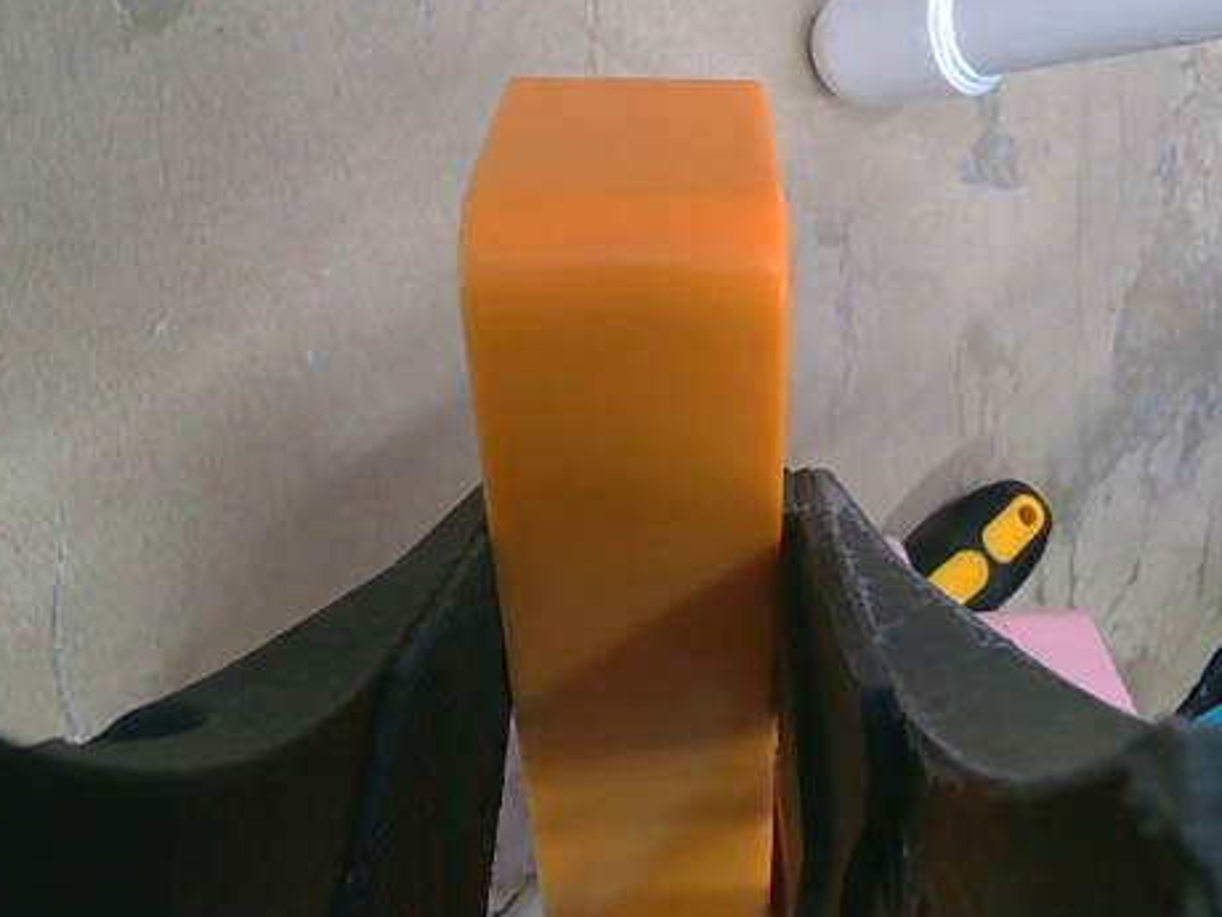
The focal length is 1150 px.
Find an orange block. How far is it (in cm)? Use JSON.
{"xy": [622, 208], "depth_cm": 10.4}
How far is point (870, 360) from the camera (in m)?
0.327
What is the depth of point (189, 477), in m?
0.206
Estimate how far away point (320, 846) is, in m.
0.066
